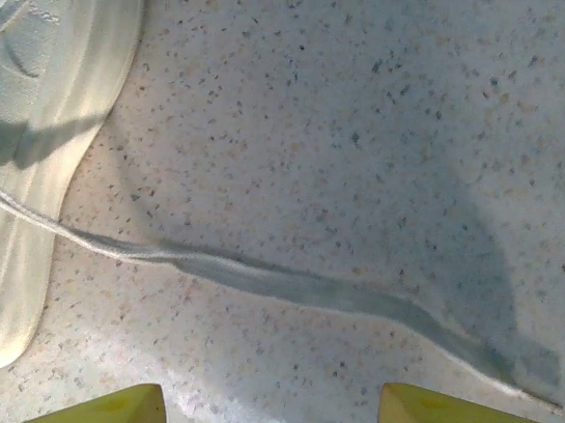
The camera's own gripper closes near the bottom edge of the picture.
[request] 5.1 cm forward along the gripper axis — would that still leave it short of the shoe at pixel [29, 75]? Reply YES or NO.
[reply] YES
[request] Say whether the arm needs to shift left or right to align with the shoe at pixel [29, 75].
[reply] I'm going with left.
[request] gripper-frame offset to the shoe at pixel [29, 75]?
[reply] The gripper should go 9.8 cm left, 6.5 cm up and 11.0 cm forward.
